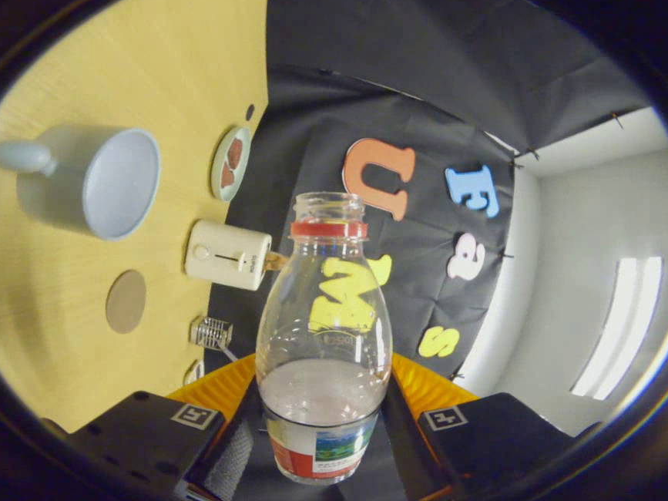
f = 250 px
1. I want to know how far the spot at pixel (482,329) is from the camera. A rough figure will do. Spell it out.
One hundred twenty-seven centimetres.
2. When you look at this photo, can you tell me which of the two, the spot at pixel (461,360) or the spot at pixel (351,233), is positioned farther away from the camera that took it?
The spot at pixel (461,360).
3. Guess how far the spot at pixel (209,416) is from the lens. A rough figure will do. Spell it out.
Six centimetres.
